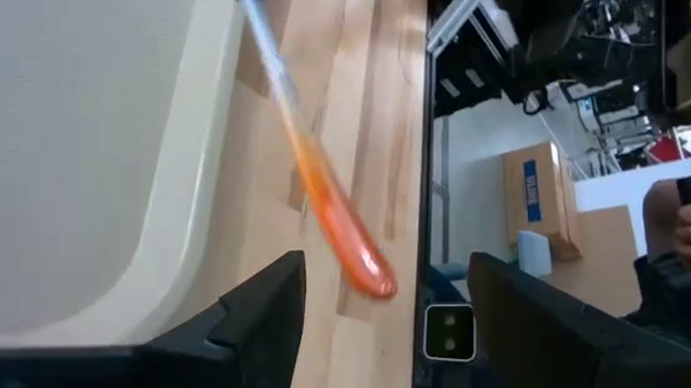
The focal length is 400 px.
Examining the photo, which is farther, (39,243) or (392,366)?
(392,366)

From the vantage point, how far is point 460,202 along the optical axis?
2.347m

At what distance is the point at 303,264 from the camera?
3.86 inches

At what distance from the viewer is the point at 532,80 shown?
63.9cm

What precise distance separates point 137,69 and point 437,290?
0.285 m

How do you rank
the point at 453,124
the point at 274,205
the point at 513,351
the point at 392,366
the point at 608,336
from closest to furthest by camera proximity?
the point at 608,336 < the point at 513,351 < the point at 274,205 < the point at 392,366 < the point at 453,124

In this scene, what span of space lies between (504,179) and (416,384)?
9.452ft

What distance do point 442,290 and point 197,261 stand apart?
0.231 m

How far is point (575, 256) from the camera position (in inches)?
106.68

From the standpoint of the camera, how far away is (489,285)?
0.294 feet

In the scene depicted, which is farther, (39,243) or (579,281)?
(579,281)

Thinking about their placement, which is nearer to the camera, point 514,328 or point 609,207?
point 514,328

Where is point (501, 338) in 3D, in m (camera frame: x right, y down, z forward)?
(0.034, 0.031, 0.085)

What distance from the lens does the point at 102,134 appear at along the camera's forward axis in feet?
0.614

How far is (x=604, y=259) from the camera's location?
260.3cm

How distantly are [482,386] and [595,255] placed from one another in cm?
284.8

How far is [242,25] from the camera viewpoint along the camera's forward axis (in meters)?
0.266

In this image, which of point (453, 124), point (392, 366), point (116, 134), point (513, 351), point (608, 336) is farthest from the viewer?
point (453, 124)

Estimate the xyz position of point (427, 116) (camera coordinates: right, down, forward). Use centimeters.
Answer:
(9.0, -8.4, 43.7)

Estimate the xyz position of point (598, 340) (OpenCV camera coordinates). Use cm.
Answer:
(3.9, 2.2, 5.9)

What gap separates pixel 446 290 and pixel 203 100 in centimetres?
25.7

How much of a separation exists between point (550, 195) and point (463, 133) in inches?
29.48

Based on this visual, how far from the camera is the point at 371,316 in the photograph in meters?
0.300
